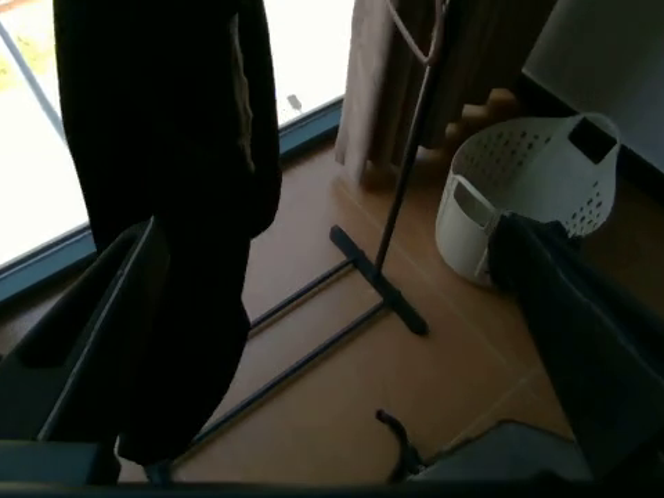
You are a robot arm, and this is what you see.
What's the depth of the point at <324, 357> in this frame? (Unit: metres) Answer: 1.21 meters
Distance, the point at <601, 187> to the point at <383, 145>? (Unit: metres) Answer: 0.60 meters
Would the point at <619, 255> be more than 2 meters from the camera in this shot? Answer: no
How far is the point at <316, 270> from where the picture was taken? (Unit: metres) Answer: 1.35 meters
For this image, determine the depth of the point at <54, 245>. (Unit: metres) Answer: 1.32 meters
